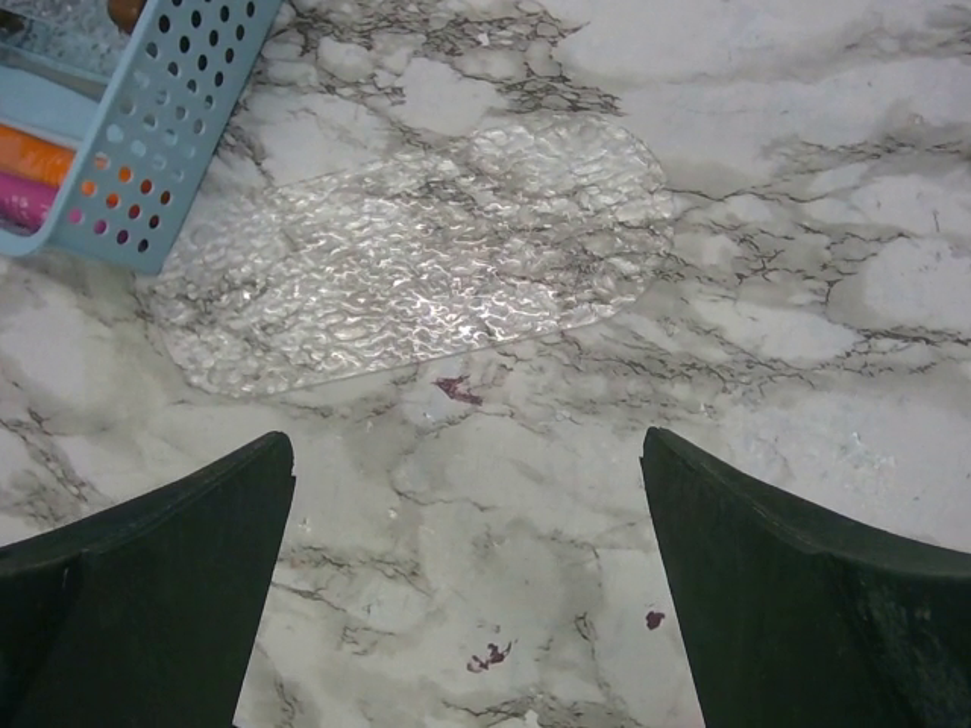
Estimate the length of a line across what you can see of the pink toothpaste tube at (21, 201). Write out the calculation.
Actual span ~ 2.4 cm
Opposite edges: (15, 222), (29, 181)
Apparent span = sqrt((29 - 15)**2 + (222 - 181)**2) = 43 px
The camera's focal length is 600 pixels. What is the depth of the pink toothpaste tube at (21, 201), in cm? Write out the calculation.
Depth = focal length * actual span / apparent span = 600 * 2.4 / 43 = 33.5 cm
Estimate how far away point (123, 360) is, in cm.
35.0
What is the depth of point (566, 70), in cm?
32.2
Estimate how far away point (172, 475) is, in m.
0.335
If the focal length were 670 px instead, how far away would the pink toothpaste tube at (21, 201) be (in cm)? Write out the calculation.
Depth = focal length * actual span / apparent span = 670 * 2.4 / 43 = 37.4 cm
